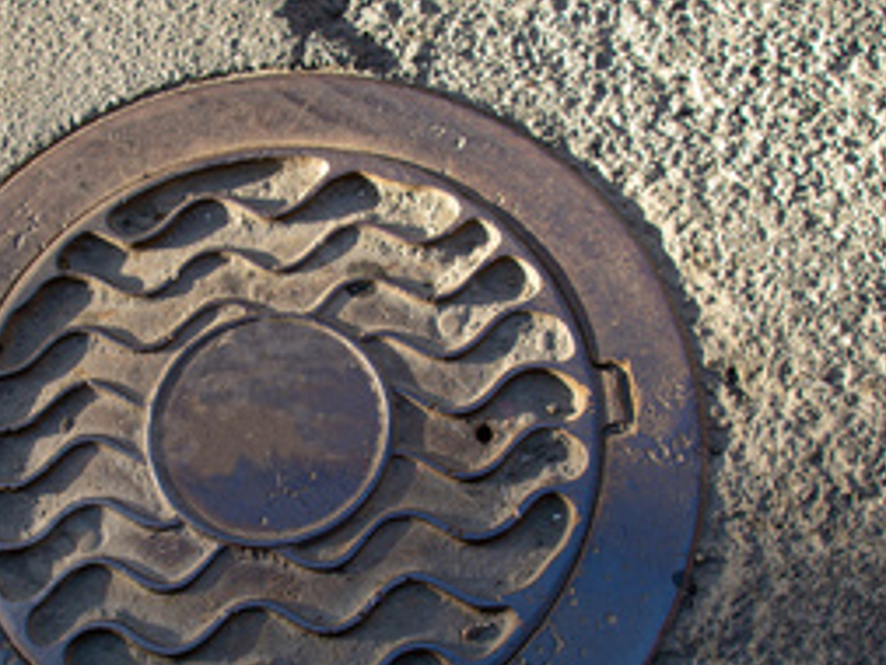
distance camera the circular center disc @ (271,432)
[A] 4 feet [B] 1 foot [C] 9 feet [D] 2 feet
[A]
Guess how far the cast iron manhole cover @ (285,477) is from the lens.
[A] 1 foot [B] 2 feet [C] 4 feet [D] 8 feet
[C]
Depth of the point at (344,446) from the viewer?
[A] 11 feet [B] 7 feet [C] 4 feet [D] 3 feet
[C]
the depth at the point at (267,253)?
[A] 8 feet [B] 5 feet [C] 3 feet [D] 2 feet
[B]
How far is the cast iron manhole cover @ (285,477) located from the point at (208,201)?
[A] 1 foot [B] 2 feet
[A]
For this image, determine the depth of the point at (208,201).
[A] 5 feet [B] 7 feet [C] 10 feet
[A]
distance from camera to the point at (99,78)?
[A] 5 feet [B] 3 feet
[A]
